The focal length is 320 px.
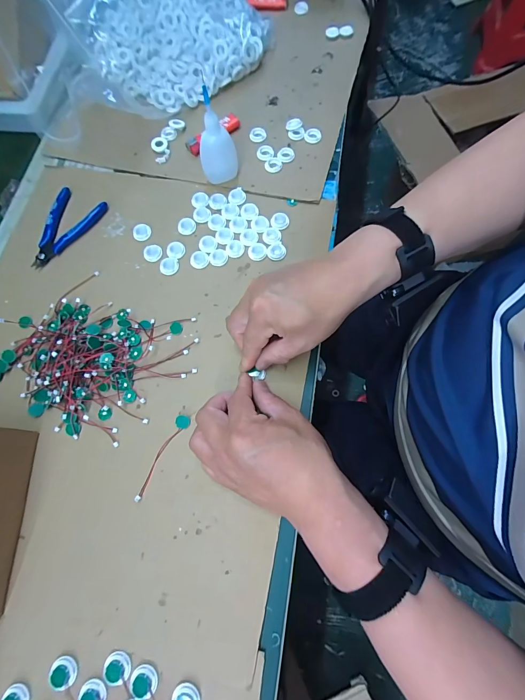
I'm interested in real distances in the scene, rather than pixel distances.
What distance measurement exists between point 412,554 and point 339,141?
1.613 feet

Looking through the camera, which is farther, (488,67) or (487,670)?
(488,67)

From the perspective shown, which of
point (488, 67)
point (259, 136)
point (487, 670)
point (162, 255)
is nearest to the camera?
point (487, 670)

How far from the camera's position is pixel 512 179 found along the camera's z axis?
283 mm

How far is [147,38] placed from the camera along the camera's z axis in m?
0.477

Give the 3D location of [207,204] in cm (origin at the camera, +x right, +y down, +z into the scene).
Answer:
(-7.2, -18.9, 41.9)

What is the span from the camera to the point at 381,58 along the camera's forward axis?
1452 mm

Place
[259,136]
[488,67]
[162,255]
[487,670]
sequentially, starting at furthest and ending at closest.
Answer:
[488,67]
[259,136]
[162,255]
[487,670]

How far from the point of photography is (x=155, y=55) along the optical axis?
478mm

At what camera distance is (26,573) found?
30.7 cm

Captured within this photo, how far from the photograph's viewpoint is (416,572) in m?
0.240

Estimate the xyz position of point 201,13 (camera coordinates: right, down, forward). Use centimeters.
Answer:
(-8.8, -48.6, 46.5)

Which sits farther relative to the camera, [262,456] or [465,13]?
[465,13]

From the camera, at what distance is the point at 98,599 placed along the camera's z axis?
29.5cm

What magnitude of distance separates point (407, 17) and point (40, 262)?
7.162 ft

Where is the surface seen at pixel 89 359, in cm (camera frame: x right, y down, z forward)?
(-19.1, 1.0, 35.5)

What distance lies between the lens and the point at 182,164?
1.453ft

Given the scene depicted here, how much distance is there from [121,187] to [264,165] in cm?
20.1

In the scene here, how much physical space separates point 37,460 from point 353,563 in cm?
32.2

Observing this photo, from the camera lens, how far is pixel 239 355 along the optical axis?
358 millimetres

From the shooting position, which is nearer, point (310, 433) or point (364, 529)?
point (364, 529)

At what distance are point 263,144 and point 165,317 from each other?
28.0 centimetres

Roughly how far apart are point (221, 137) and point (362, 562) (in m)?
0.448
